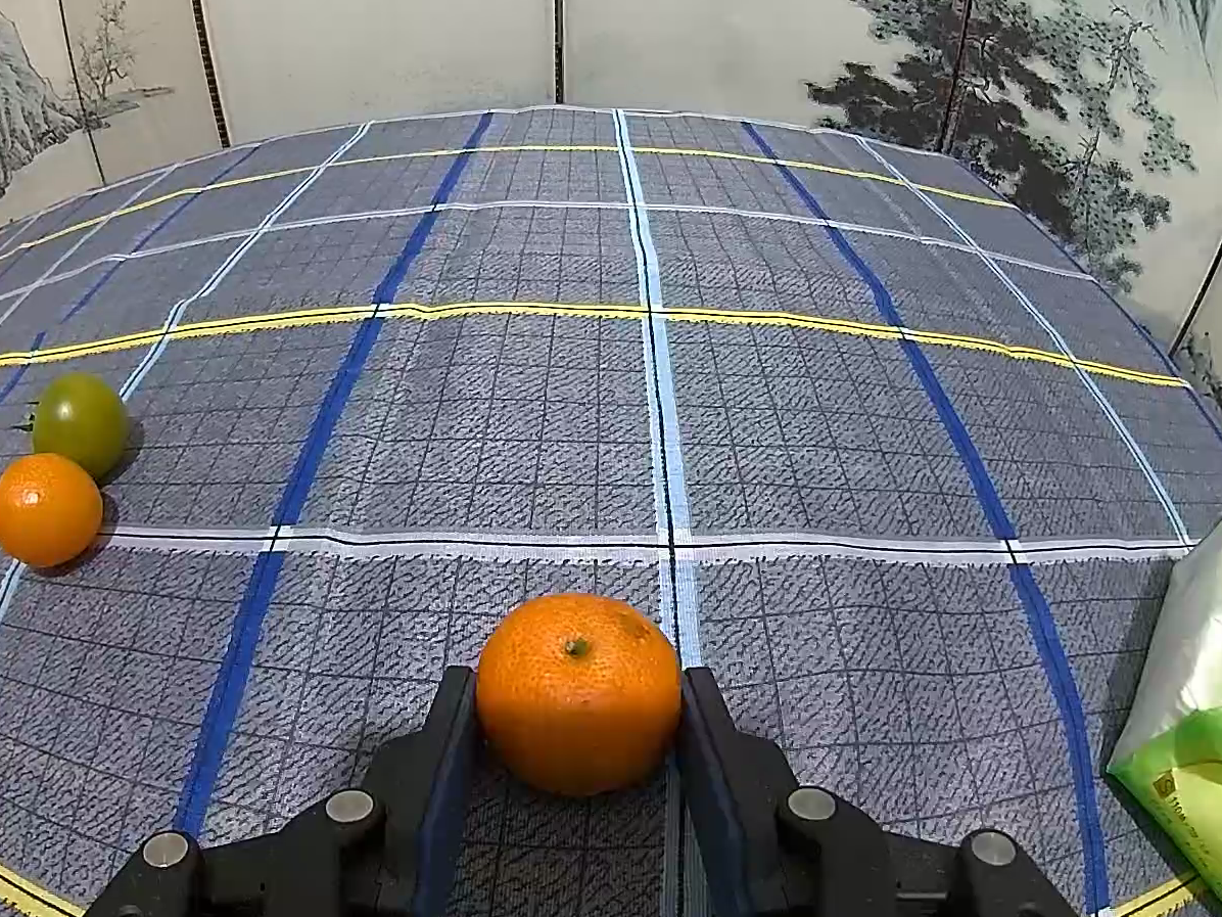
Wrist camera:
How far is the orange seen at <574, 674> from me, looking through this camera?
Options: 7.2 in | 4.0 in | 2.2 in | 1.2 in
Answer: 4.0 in
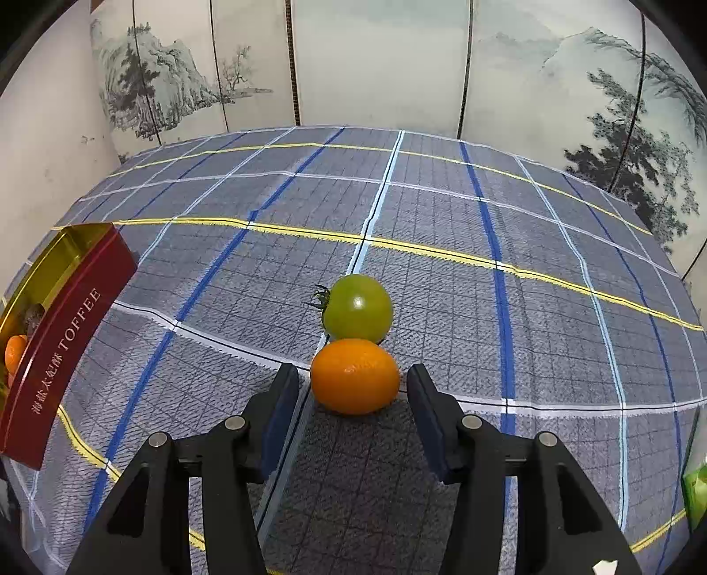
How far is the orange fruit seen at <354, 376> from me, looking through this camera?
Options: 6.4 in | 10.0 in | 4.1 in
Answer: 4.1 in
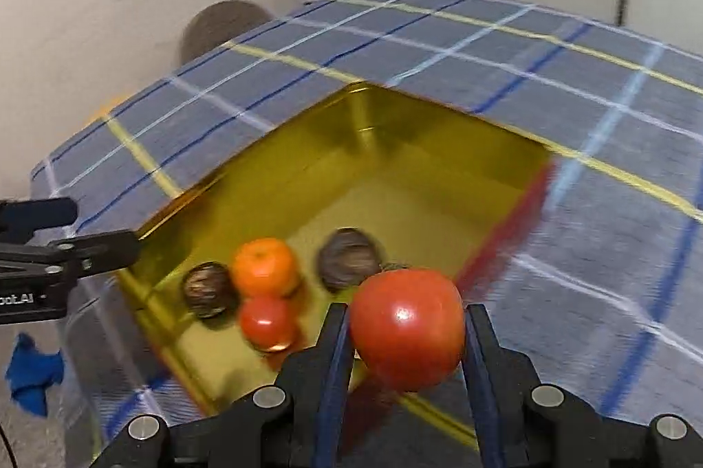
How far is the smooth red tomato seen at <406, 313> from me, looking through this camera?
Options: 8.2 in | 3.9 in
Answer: 3.9 in
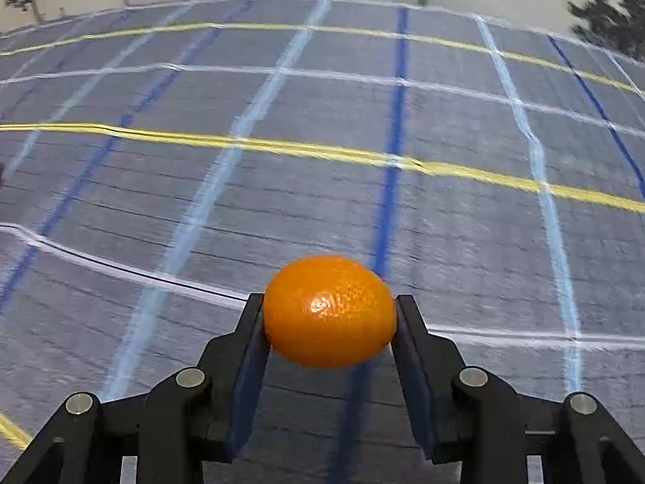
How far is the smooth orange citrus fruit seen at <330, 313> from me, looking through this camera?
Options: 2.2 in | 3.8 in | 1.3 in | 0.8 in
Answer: 3.8 in
